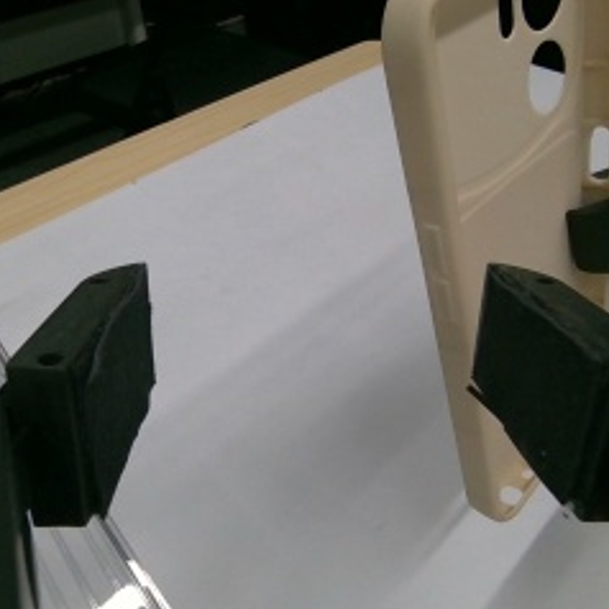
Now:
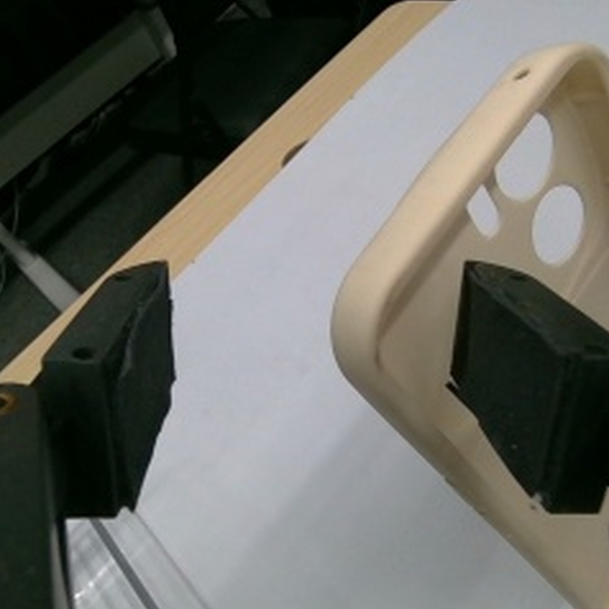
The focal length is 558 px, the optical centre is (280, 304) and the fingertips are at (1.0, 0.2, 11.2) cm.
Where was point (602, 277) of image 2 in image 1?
[559, 155]
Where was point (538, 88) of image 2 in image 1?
out of view
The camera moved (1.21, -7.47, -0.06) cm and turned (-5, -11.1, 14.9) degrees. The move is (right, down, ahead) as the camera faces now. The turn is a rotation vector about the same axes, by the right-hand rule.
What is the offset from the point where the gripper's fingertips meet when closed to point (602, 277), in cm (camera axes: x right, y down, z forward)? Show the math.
Match in image 1: (559, 155)
Lens distortion: small
Corrected for the turn = (559, 155) rotated by (5, 11.1, -14.9) degrees = (658, -14)
Shift in y = -14 - 277 = -291 px
Pixels from centre = -14 - 304 = -318 px
Depth = (focal length * move down - pixels from centre * move ahead) / shift = (558 * (-7.47) - (-318) * (-0.06)) / (-291) = (-4168.26 - 19.08) / (-291) = -4187.34 / (-291) = 14.4 cm
Right of the camera = (x - centre x) * depth / focal length = (602 - 280) * 14.4 / 558 = 8.3 cm
Down from the camera = (y - centre y) * depth / focal length = (277 - 304) * 14.4 / 558 = -0.7 cm
From the fingertips = (right, down, depth) - fingertips = (8.3, -0.7, 14.4) - (1.0, 0.2, 11.2) = (7.3, -0.9, 3.2) cm
Would closing now pinch that exact spot? no
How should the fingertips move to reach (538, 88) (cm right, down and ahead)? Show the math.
Match in image 1: out of view, so can't triangulate
Estimated depth: about 10.9 cm
Right of the camera = (x - centre x) * depth / focal length = (538 - 280) * 10.9 / 558 = 5.0 cm
Down from the camera = (y - centre y) * depth / focal length = (88 - 304) * 10.9 / 558 = -4.2 cm
From the fingertips = (right, down, depth) - fingertips = (5.0, -4.2, 10.9) - (1.0, 0.2, 11.2) = (4.0, -4.4, -0.3) cm
Would closing now pinch that exact spot? no
